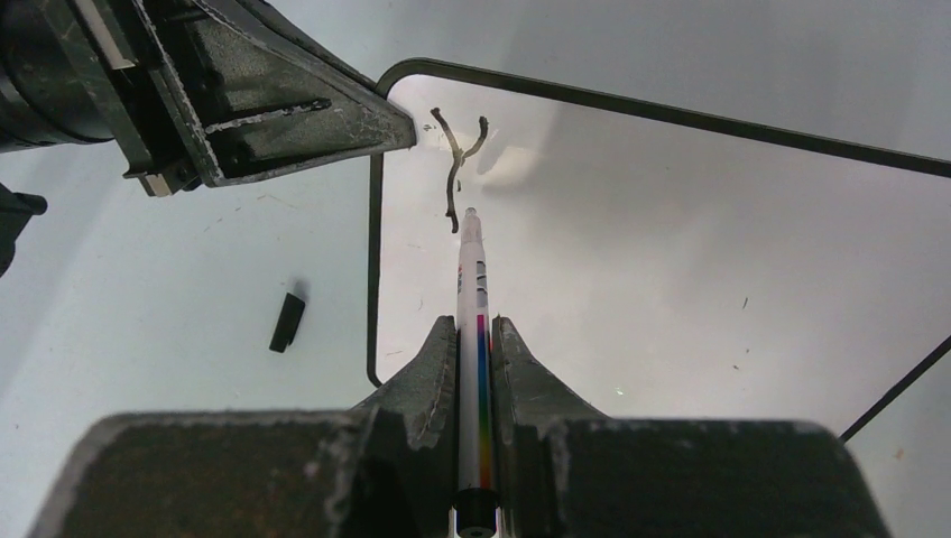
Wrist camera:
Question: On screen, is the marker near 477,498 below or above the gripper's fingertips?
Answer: below

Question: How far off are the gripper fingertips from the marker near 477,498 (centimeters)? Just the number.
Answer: 6.9

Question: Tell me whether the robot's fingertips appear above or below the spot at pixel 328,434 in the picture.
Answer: above

